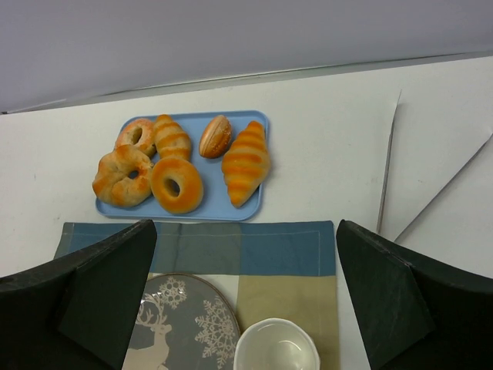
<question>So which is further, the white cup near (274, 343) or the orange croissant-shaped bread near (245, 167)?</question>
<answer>The orange croissant-shaped bread</answer>
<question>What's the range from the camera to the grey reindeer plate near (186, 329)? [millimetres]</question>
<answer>418 mm</answer>
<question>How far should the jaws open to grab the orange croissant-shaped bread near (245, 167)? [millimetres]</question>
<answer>74 mm</answer>
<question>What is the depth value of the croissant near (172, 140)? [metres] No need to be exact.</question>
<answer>0.54 m</answer>
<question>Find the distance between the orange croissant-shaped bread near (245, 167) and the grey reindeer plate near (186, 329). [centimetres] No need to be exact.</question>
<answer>25 cm</answer>
